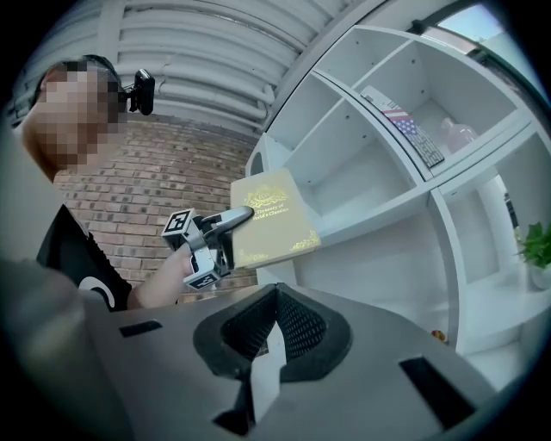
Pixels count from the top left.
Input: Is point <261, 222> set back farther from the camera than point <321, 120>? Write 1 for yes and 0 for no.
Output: 0
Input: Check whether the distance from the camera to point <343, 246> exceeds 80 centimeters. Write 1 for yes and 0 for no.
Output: 0
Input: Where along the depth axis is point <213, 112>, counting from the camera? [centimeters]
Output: ~92.7 centimeters
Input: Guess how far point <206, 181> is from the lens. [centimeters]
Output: ~81.8 centimeters
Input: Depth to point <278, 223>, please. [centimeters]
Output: ~25.0 centimeters
